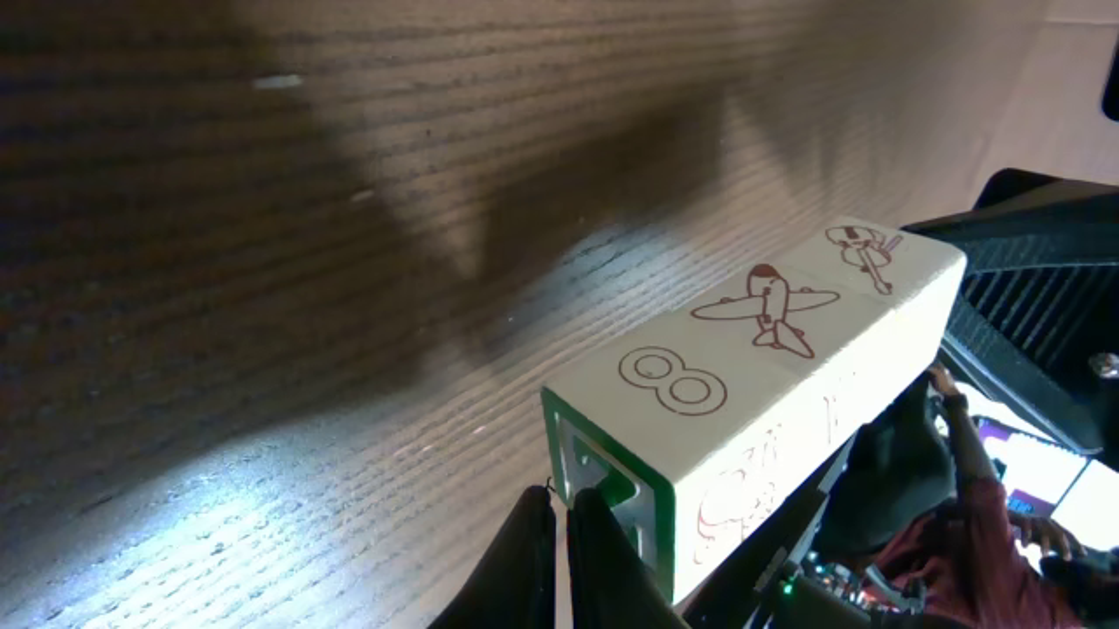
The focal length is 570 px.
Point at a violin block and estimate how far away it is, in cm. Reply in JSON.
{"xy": [705, 409], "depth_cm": 9.1}
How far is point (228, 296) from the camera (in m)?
0.071
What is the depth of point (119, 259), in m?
0.060
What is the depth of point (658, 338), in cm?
10.4
